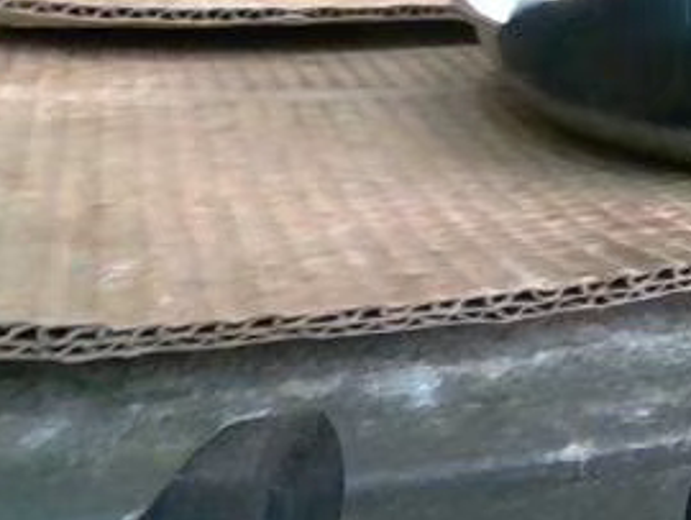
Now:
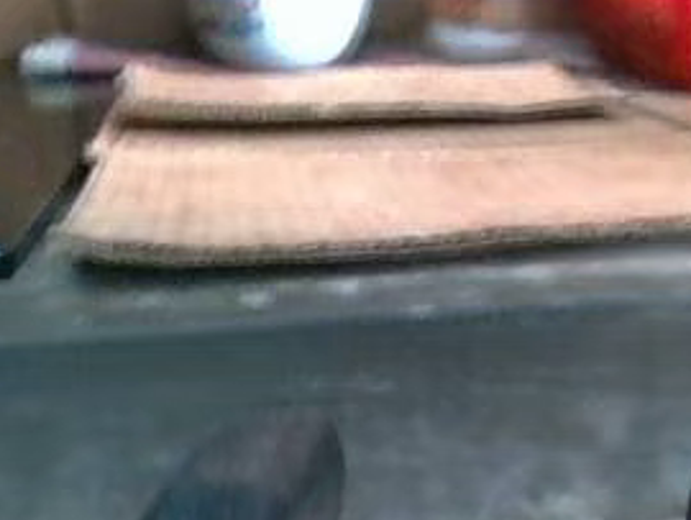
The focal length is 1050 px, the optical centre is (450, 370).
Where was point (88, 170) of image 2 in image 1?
out of view
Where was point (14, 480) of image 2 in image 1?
out of view
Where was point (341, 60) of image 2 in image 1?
out of view
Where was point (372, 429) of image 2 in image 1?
out of view
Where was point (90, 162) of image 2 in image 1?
out of view
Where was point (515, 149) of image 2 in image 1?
hidden
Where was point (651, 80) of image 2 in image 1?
out of view
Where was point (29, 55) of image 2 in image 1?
out of view
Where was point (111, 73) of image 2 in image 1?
out of view
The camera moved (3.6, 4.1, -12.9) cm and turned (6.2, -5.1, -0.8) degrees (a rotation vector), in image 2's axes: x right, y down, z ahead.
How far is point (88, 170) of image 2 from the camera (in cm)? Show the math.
Match in image 1: out of view, so can't triangulate
Estimated depth ~ 41.9 cm
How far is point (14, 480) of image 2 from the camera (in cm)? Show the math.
Match in image 1: out of view, so can't triangulate
Estimated depth ~ 26.4 cm
